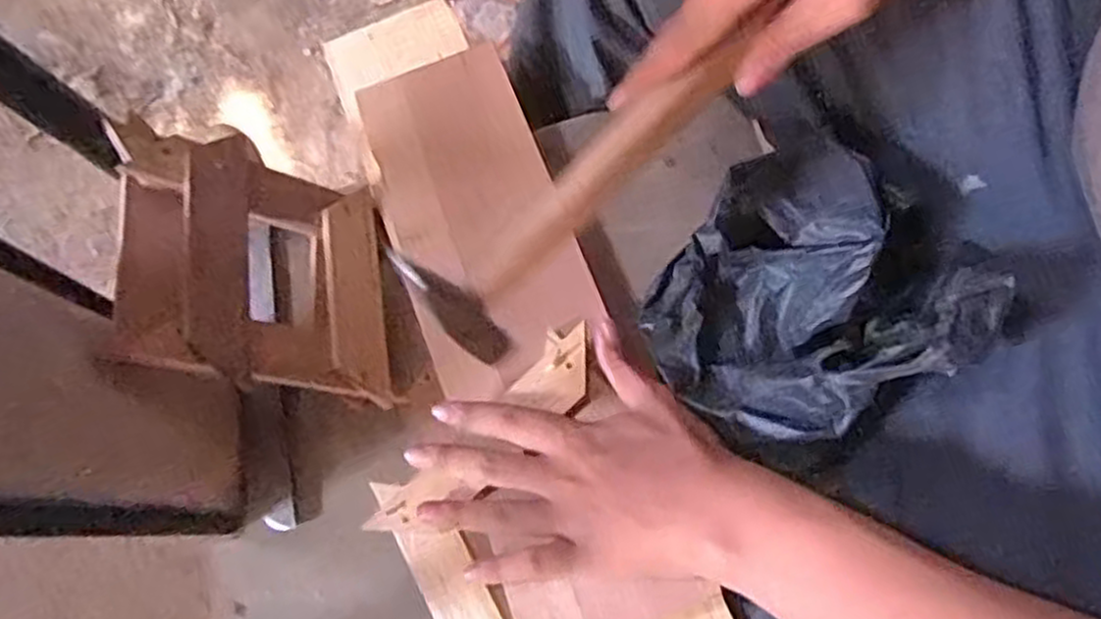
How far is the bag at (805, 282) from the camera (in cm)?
40.6
